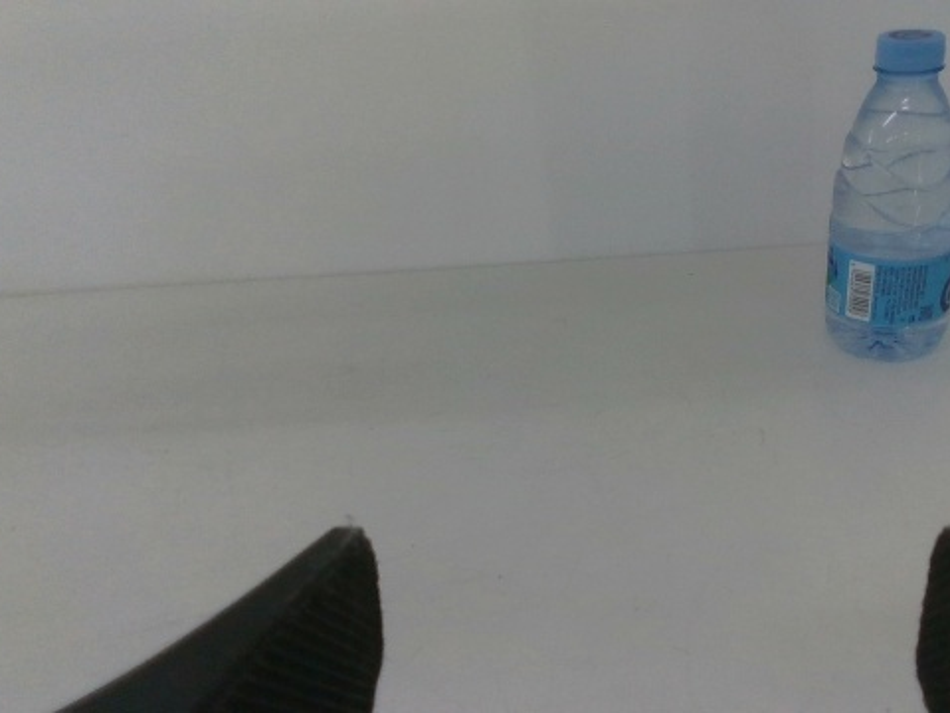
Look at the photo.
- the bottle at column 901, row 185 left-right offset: 13.6 cm right.
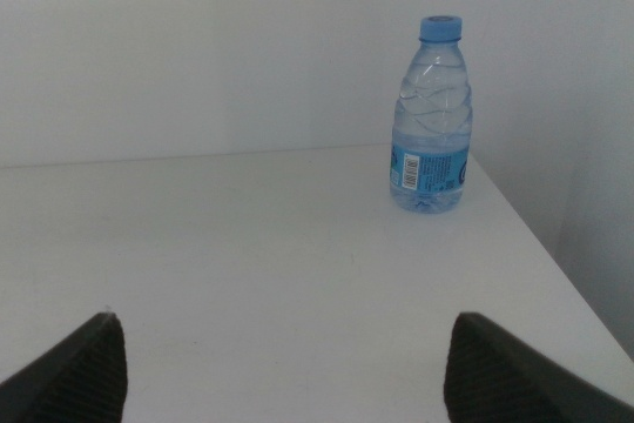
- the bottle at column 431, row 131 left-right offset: 13.5 cm right.
